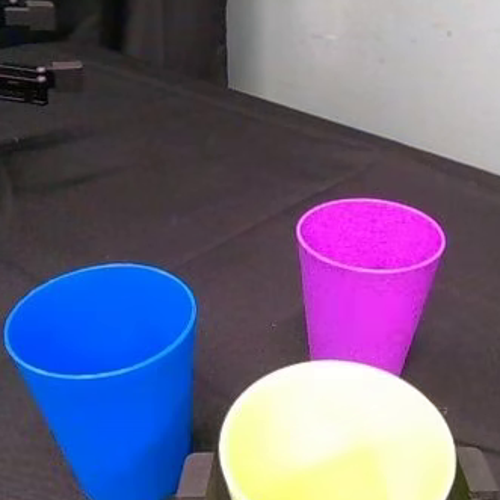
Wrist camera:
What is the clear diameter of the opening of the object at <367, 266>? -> Around 6.3 cm.
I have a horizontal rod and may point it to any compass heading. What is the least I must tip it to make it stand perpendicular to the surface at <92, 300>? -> Around 4 deg.
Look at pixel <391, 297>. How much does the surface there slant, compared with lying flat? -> Around 83 deg.
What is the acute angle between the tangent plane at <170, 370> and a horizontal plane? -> Around 82 deg.
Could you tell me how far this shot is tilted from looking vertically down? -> Around 58 deg.
